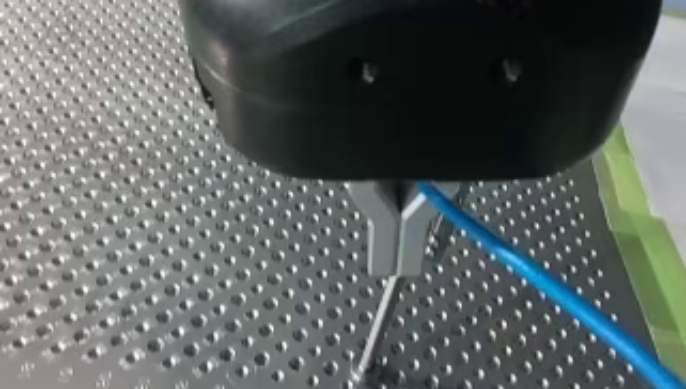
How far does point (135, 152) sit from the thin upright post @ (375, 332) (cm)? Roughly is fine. 24
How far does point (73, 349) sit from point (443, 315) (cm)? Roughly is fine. 22
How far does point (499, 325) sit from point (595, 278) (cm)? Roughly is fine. 9
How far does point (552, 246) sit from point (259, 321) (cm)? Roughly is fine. 23
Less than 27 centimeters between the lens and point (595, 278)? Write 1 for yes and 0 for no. 0
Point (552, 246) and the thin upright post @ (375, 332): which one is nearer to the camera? thin upright post @ (375, 332)
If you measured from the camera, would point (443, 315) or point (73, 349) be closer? point (73, 349)
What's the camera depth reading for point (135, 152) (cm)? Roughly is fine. 48
